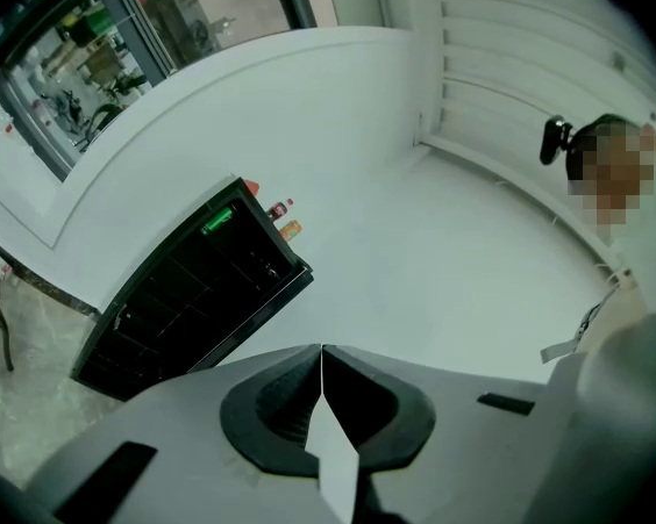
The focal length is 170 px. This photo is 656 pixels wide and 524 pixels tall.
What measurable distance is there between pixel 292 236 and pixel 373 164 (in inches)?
31.13

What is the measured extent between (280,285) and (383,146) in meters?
1.115

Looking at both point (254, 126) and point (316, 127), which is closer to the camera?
point (254, 126)

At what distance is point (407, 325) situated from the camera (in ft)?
2.495

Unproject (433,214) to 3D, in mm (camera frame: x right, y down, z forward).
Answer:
(688, -310, 1041)

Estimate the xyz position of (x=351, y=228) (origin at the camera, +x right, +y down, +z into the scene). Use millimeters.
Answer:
(148, -209, 1072)

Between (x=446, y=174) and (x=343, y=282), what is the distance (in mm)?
1241

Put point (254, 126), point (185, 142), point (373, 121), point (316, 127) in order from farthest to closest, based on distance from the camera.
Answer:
point (373, 121) → point (316, 127) → point (254, 126) → point (185, 142)

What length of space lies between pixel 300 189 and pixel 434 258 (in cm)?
79.3

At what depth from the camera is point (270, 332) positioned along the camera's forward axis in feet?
2.745

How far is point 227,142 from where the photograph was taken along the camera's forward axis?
0.491 meters

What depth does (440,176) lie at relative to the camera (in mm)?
1207

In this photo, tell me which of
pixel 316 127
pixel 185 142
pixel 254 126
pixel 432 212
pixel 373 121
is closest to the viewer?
pixel 185 142

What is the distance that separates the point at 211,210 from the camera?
35.5cm

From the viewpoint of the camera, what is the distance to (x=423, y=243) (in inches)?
37.51

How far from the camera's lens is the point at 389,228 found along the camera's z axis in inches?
40.71

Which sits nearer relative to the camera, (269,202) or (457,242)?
(269,202)

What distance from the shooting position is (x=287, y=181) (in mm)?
719

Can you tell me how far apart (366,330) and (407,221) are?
0.705 meters

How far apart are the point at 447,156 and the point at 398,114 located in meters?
0.715

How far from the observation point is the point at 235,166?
54.9 centimetres

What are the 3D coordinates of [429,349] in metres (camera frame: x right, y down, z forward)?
(0.464, 0.391, 0.690)

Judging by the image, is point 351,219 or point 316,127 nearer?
point 316,127
